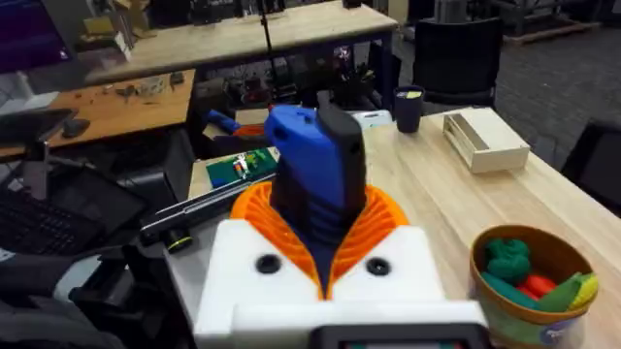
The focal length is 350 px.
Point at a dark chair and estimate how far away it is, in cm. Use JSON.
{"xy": [456, 58], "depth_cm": 199.3}
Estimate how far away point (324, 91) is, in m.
2.859
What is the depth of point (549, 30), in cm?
406.4
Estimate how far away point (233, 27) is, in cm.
283.0
